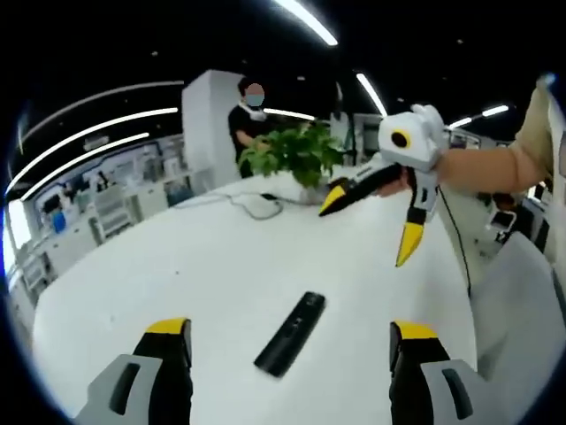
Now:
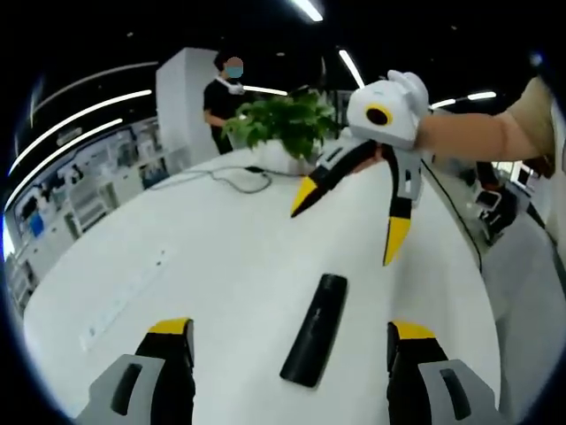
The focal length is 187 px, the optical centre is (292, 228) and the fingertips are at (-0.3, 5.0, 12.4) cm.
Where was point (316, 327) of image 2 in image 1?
[291, 332]
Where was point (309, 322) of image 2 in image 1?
[286, 329]
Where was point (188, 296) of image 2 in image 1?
[195, 301]
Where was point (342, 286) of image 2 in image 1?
[320, 303]
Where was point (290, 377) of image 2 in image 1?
[263, 367]
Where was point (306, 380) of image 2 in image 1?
[273, 370]
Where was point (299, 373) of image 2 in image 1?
[269, 364]
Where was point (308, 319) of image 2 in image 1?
[285, 326]
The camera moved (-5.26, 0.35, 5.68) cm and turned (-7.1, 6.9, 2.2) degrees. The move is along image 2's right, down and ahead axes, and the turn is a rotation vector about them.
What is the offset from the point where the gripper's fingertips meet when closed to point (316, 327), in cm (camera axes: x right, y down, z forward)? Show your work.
Same point in image 1: (291, 332)
Lens distortion: significant, but it mostly cancels in the depth
Without the rotation = (291, 332) rotated by (7.1, -6.9, -2.2) degrees = (272, 304)
Disparity in x = 272 - 316 = -44 px
Pixels from centre = 272 - 292 = -20 px
Depth = (focal length * move right - pixels from centre * move ahead) / disparity = (187 * (-5.26) - (-20) * 5.68) / (-44) = (-983.62 - (-113.6)) / (-44) = -870.02 / (-44) = 19.8 cm
Right of the camera: about 2.8 cm
Down from the camera: about 11.7 cm
Offset = (right, down, depth) - fingertips = (2.8, 11.7, 19.8) - (-0.3, 5.0, 12.4) = (3.1, 6.7, 7.4) cm
Would the fingertips close on that exact spot? no
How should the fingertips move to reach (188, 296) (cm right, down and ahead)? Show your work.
Same point in image 1: (195, 301)
Lens distortion: too large to triangulate
Estimated depth: about 23.8 cm
Right of the camera: about -15.6 cm
Down from the camera: about 10.2 cm
Offset = (right, down, depth) - fingertips = (-15.6, 10.2, 23.8) - (-0.3, 5.0, 12.4) = (-15.3, 5.2, 11.4) cm
Would the fingertips close on that exact spot? no
